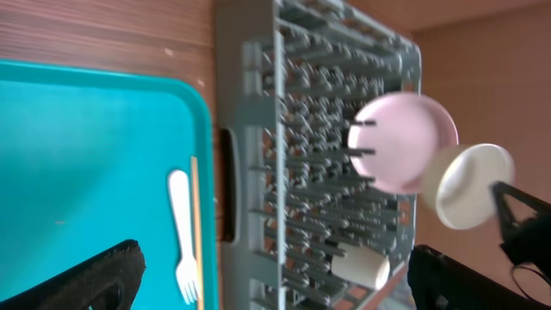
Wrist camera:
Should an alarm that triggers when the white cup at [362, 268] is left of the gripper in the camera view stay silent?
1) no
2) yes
2)
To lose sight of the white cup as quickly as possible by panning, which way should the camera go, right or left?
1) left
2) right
1)
